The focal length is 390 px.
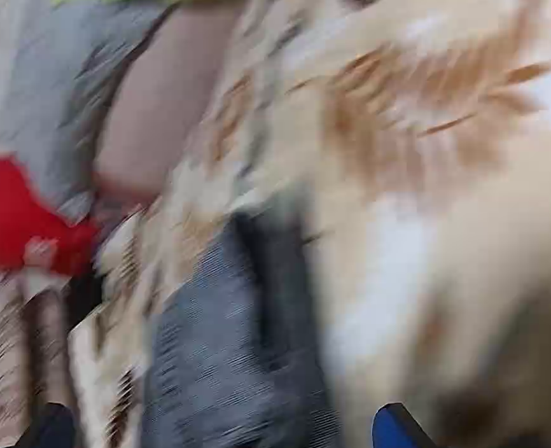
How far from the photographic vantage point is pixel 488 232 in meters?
0.149

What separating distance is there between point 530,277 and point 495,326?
0.078 feet

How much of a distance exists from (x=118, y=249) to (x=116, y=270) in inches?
2.28

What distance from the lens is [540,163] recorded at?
0.432 feet

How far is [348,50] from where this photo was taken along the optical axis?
0.284m

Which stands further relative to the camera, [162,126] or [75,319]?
[75,319]

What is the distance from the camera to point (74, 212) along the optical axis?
2.928 ft

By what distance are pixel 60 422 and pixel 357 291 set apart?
0.162 metres

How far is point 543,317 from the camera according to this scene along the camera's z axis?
11.6 cm

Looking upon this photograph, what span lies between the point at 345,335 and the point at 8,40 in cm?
105.8

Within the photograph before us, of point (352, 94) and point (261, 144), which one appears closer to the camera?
point (352, 94)

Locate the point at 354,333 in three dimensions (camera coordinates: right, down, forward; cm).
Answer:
(4.3, 5.7, 20.0)

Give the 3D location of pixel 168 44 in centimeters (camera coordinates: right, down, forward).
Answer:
(-17.9, -33.4, 64.1)

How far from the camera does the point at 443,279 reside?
6.41 inches

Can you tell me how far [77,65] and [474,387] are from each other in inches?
30.66

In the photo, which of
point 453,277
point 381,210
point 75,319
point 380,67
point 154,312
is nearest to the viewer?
point 453,277

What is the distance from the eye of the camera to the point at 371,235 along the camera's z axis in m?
0.210

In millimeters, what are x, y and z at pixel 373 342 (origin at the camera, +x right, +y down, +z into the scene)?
(51, 58, 188)

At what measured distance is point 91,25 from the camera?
1.959 feet

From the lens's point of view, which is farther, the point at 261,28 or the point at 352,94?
the point at 261,28

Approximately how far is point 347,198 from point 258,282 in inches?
2.98

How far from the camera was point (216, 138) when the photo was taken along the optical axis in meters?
0.537

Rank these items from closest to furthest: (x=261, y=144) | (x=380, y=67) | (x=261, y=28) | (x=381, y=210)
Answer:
(x=381, y=210) < (x=380, y=67) < (x=261, y=144) < (x=261, y=28)
